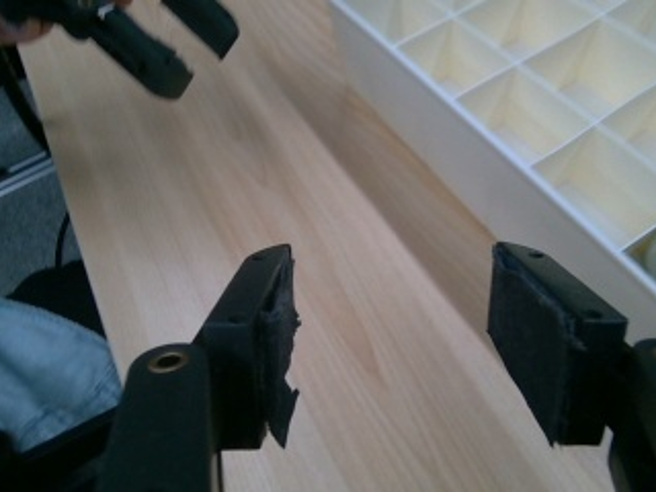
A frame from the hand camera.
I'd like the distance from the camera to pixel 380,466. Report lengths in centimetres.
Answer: 20.5 centimetres
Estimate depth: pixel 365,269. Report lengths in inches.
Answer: 10.0 inches
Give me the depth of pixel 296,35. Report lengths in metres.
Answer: 0.367 metres
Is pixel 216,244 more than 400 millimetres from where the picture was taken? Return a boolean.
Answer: False
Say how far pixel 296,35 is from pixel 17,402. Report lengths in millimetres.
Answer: 334 millimetres
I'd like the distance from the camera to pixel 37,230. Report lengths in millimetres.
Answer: 1057 millimetres
